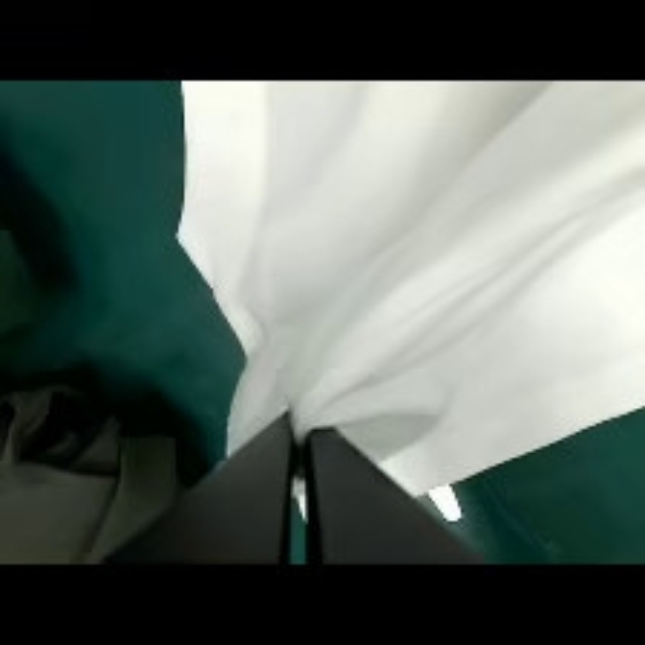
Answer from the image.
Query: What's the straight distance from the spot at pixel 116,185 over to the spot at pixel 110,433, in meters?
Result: 0.110 meters.
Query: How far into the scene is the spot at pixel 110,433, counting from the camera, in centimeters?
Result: 29.8 centimeters.
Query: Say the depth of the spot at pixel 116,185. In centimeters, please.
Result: 31.0 centimeters.
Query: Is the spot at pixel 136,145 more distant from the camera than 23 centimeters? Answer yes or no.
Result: Yes.
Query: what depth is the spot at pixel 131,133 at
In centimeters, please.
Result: 30.6 centimeters.
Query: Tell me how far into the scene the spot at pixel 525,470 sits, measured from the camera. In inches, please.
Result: 11.3 inches.
